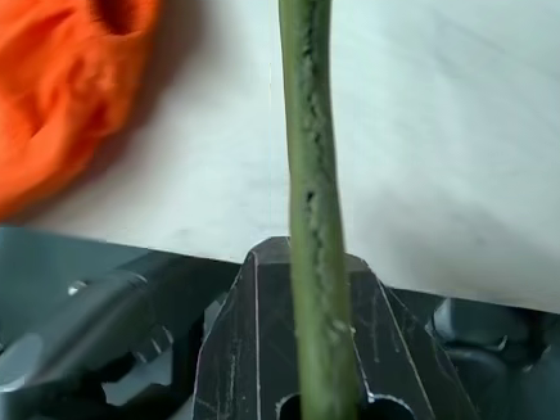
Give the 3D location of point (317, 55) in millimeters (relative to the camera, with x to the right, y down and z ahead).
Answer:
(5, -18, 61)

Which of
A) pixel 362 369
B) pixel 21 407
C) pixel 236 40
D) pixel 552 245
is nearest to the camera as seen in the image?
pixel 362 369

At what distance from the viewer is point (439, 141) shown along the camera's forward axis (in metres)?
0.131

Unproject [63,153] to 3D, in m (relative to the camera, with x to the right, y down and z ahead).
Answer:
(-0.072, -0.019, 0.167)

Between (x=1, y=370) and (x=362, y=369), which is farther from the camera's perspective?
(x=1, y=370)

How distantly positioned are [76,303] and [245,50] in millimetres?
396

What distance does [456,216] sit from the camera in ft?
0.423

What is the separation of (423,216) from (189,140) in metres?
0.083

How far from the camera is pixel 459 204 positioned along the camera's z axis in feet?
0.422

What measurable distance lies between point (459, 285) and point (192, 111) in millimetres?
101

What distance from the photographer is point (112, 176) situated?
0.634 feet

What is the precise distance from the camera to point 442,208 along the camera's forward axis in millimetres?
131

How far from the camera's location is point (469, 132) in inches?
5.01

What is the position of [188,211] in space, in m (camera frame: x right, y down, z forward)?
(-0.031, 0.000, 0.174)

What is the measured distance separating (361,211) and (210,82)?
2.65 inches

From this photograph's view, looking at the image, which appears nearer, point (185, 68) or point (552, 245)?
point (552, 245)

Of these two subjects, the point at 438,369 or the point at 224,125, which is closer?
the point at 438,369

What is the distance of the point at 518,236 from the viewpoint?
12.2 centimetres

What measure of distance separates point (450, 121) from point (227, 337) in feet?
0.294

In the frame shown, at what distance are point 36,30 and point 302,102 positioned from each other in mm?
159

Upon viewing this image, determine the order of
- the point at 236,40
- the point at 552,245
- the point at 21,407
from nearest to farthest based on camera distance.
the point at 552,245 → the point at 236,40 → the point at 21,407

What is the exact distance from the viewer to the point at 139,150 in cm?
18.6

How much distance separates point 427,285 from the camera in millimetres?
134
